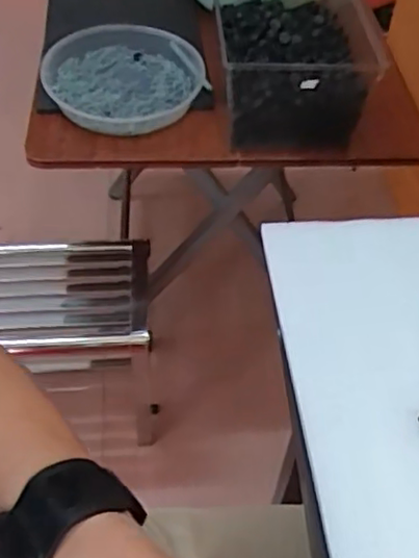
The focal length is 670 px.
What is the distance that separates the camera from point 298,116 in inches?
34.59

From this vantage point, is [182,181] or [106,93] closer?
[106,93]

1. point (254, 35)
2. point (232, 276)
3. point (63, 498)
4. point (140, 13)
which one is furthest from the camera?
point (232, 276)

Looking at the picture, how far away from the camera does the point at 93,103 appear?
94.9 centimetres

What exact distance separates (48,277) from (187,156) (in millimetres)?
322

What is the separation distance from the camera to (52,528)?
29.1 cm

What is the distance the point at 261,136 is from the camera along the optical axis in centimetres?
91.1

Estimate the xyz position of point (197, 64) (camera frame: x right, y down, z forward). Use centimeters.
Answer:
(-1.9, -32.6, 99.3)

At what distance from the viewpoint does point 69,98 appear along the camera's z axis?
0.96 meters

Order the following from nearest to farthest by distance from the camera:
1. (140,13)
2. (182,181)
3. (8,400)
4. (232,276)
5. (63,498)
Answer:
(63,498) → (8,400) → (140,13) → (232,276) → (182,181)

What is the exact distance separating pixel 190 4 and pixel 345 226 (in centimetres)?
82.5

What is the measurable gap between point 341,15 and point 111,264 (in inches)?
20.71

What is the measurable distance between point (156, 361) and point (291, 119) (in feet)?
2.08

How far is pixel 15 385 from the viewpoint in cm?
36.1

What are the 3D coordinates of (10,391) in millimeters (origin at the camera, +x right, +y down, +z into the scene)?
(-104, 58, 357)

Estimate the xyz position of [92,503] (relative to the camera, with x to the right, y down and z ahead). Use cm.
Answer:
(-5.1, 9.6, 29.7)

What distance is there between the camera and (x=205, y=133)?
3.115 feet

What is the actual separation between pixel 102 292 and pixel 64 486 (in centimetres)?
76.0

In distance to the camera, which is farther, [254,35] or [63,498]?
[254,35]

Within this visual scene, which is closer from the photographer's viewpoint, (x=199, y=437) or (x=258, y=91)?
(x=258, y=91)

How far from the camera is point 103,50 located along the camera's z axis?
102.1 cm

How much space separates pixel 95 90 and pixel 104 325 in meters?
0.35

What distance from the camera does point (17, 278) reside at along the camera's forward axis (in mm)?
1076
